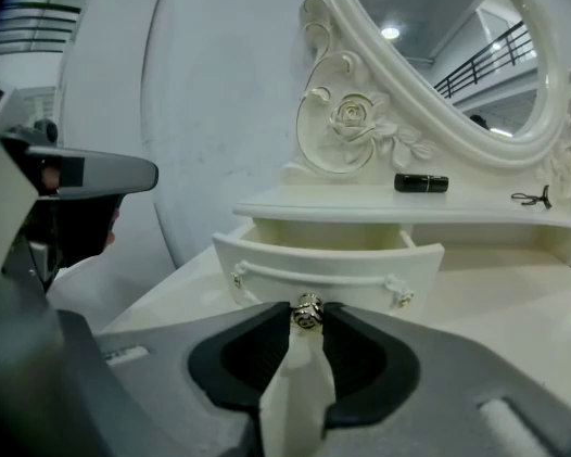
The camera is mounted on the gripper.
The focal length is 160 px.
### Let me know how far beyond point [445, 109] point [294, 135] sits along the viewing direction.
139mm

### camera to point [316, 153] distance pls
229mm

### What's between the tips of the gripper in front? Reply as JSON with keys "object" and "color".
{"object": "small ornate metal piece", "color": "silver"}

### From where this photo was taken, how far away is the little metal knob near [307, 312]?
101mm

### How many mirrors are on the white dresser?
There is one mirror on the dresser.

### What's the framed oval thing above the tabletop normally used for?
It's a mirror, used for looking at your reflection, such as when grooming or doing makeup.

